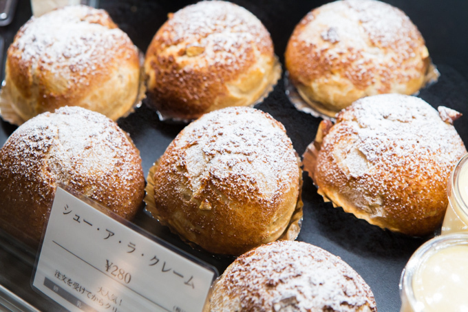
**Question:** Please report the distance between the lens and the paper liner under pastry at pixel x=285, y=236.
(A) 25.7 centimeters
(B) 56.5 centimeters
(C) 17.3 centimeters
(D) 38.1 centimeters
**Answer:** D

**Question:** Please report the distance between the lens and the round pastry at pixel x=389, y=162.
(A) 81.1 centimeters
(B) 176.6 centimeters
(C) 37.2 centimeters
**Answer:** C

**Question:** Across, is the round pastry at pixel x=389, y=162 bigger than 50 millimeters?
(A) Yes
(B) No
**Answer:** A

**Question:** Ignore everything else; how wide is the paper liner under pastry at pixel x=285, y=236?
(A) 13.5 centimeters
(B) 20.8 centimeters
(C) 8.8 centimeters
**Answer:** C

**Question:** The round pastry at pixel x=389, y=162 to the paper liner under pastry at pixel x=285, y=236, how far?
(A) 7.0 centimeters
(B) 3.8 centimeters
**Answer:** A

